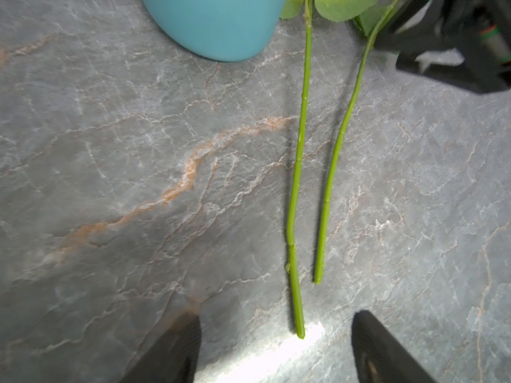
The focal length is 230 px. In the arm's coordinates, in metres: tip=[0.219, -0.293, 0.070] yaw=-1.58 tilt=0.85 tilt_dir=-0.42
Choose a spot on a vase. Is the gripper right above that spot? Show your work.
Vase: at (218, 21)
Where the gripper would land: (235, 303)
Gap right in the image ≈ -0.028 m
Gap up in the image ≈ 0.158 m
Image right, in the arm's axes = (cos(yaw), sin(yaw)) = (cos(-1.58), sin(-1.58)) = (-0.009, -1.000)
Image up, in the arm's axes = (-sin(yaw), cos(yaw)) = (1.000, -0.009)
Move = gap right × image right + gap up × image up = -0.028 × (-0.009, -1.000) + 0.158 × (1.000, -0.009) = (0.158, 0.027) m
New position = tip + move = (0.219, -0.293) + (0.158, 0.027) = (0.377, -0.266) m
Distance to move = √(0.158² + 0.027²) = 0.160 m
Lined up (within 0.02 m)? 0.160 ≥ 0.02, so no
